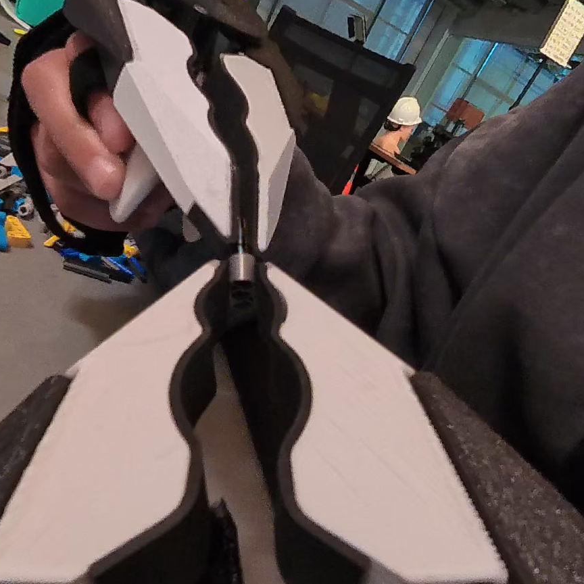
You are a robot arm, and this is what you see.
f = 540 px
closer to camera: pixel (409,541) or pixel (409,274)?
Pixel (409,541).
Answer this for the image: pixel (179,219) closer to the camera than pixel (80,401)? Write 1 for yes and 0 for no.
0
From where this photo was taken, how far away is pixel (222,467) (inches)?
10.5 in.
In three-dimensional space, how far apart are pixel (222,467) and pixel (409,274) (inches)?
8.7 in.
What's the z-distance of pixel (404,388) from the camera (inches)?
3.7 in.
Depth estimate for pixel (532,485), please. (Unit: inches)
3.0 in.
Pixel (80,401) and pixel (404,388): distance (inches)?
2.1 in.
